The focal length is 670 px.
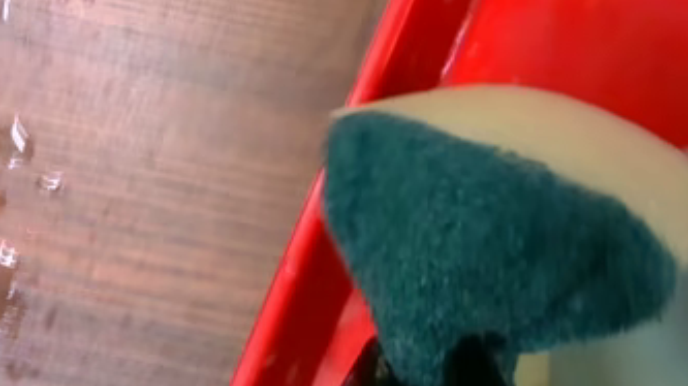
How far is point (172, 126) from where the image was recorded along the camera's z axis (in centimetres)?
14.1

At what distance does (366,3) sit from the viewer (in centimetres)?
13.4

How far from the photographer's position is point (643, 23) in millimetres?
123

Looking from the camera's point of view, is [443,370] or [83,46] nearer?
[443,370]

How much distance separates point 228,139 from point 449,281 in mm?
74

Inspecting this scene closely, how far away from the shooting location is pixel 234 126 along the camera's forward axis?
0.140 m

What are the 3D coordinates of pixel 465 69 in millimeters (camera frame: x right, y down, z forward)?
(24, -25, 130)

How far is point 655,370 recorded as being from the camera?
122mm

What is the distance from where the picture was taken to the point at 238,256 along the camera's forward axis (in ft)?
0.463

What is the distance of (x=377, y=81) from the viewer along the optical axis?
12.6 cm

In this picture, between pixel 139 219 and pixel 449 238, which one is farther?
pixel 139 219

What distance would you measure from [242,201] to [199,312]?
0.96 inches

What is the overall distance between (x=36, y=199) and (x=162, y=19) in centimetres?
4.5

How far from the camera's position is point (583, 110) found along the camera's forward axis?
0.110 m

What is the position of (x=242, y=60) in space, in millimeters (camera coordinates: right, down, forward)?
(-20, -27, 138)

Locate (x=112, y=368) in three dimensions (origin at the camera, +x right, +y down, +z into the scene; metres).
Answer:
(-0.046, 0.035, 0.146)

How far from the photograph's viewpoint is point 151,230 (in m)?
0.143

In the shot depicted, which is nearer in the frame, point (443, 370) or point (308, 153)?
point (443, 370)

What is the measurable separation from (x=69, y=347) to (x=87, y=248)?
2.1 centimetres

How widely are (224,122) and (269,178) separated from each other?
0.048 ft

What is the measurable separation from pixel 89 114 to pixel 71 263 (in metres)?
0.031
